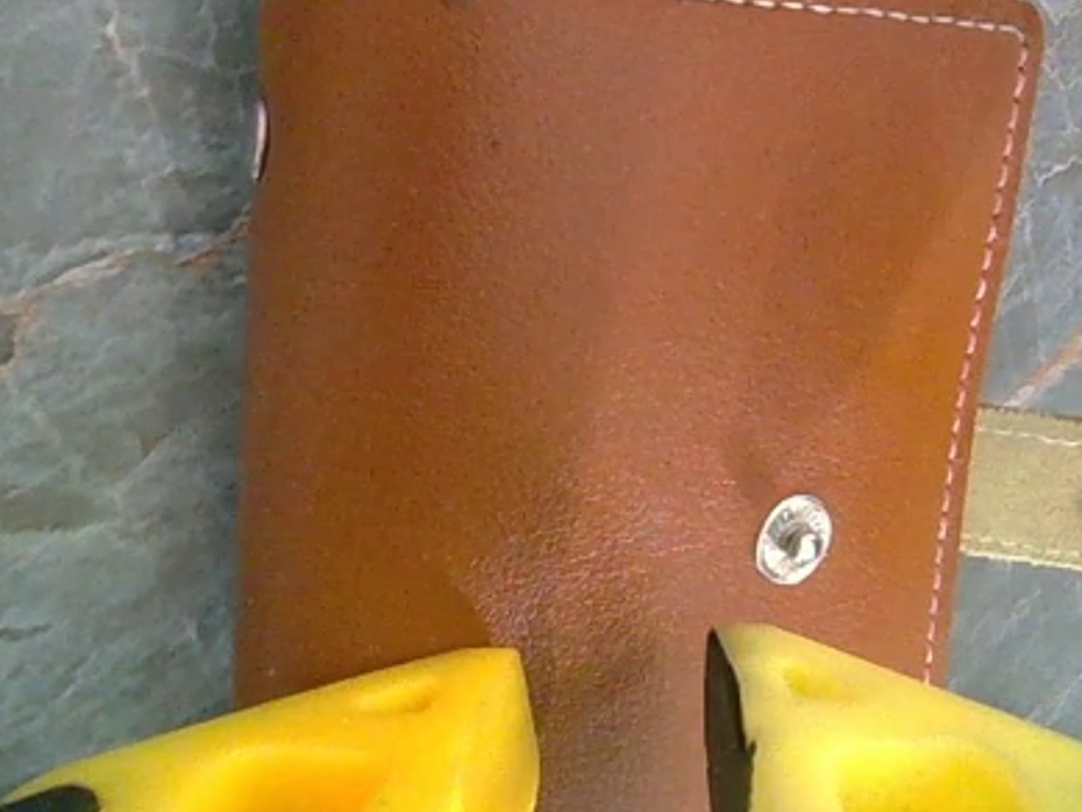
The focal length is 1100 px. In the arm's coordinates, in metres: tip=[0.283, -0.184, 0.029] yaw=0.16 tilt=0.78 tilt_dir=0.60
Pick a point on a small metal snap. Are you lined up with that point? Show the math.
Small metal snap: pixel (794, 543)
Spot straight below the gripper: (583, 680)
Error right in the image ~ 0.023 m
Error up in the image ~ 0.006 m
Image right, in the arm's axes = (cos(yaw), sin(yaw)) = (cos(0.16), sin(0.16)) = (0.987, 0.159)
Image up, in the arm's axes = (-sin(yaw), cos(yaw)) = (-0.159, 0.987)
Move = error right * image right + error up * image up = 0.023 * (0.987, 0.159) + 0.006 * (-0.159, 0.987) = (0.022, 0.010) m
Target = tip + move = (0.283, -0.184) + (0.022, 0.010) = (0.305, -0.174) m
Distance to move = sqrt(0.022**2 + 0.010**2) = 0.024 m
Lined up (within 0.02 m)? 0.024 >= 0.02, so no
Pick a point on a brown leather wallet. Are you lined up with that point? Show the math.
Brown leather wallet: pixel (632, 229)
Spot straight below the gripper: (583, 680)
Error right in the image ~ 0.003 m
Error up in the image ~ 0.039 m
Image right, in the arm's axes = (cos(yaw), sin(yaw)) = (cos(0.16), sin(0.16)) = (0.987, 0.159)
Image up, in the arm's axes = (-sin(yaw), cos(yaw)) = (-0.159, 0.987)
Move = error right * image right + error up * image up = 0.003 * (0.987, 0.159) + 0.039 * (-0.159, 0.987) = (-0.003, 0.039) m
Target = tip + move = (0.283, -0.184) + (-0.003, 0.039) = (0.280, -0.145) m
Distance to move = sqrt((-0.003)**2 + 0.039**2) = 0.039 m
Lined up (within 0.02 m)? 0.039 >= 0.02, so no
